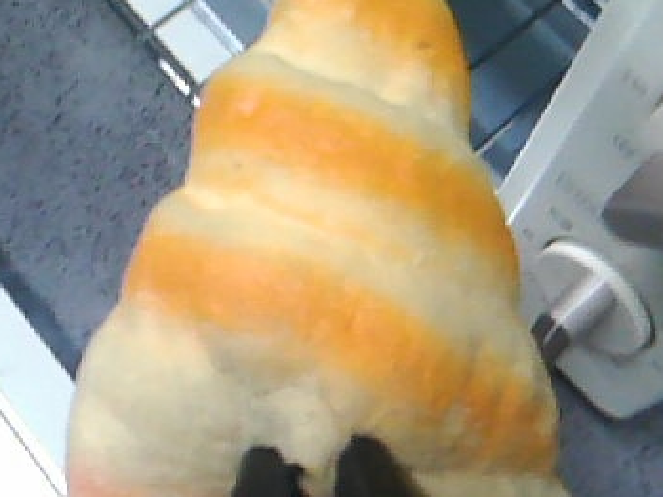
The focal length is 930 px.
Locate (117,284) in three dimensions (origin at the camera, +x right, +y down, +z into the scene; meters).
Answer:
(-0.073, 0.012, 0.316)

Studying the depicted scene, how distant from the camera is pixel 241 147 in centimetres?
12.9

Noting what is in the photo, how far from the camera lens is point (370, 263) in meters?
0.121

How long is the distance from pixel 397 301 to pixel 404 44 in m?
0.042

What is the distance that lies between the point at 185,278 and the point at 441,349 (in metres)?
0.034

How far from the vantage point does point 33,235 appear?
1.050ft

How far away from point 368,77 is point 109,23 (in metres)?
0.246

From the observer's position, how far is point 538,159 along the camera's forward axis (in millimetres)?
233

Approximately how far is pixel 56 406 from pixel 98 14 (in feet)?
0.527

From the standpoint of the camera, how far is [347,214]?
12.4 cm

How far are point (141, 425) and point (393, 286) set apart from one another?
37 mm

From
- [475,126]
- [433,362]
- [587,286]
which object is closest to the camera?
[433,362]

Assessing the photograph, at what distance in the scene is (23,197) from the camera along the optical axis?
32.5cm

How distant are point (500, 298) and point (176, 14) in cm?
21.6

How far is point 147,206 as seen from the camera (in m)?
0.328

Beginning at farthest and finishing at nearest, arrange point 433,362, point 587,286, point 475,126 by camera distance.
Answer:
point 475,126 > point 587,286 > point 433,362

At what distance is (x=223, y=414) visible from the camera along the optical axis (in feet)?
0.381

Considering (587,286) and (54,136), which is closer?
(587,286)

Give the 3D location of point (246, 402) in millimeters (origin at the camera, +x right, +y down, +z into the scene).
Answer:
(-11, 19, 116)

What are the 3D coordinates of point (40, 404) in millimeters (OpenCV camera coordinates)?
(-84, 45, 270)

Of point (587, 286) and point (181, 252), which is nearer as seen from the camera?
point (181, 252)

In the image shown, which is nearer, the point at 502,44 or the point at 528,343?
the point at 528,343

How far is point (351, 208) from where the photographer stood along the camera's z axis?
124 mm
